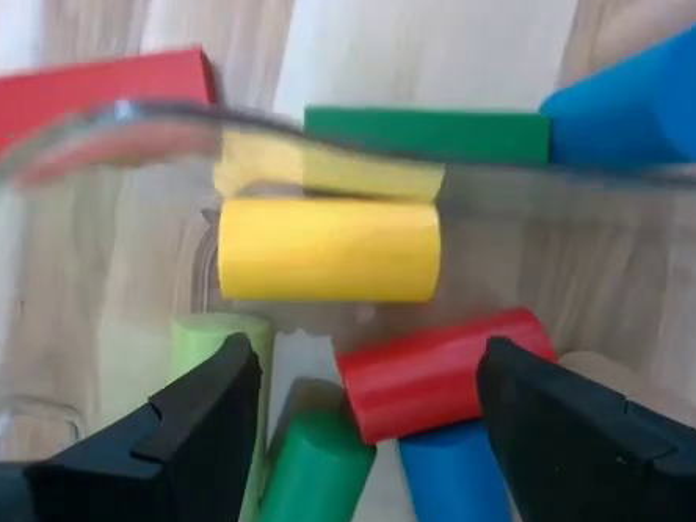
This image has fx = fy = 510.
Does the yellow cylinder seen at (306, 248) sit sideways between the blue cylinder seen at (682, 105) and the image's left edge?
Answer:
yes
Suppose the green bar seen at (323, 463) gets carried past the blue cylinder seen at (682, 105) to its far side. Would it go right or left across the image?
Answer:
right
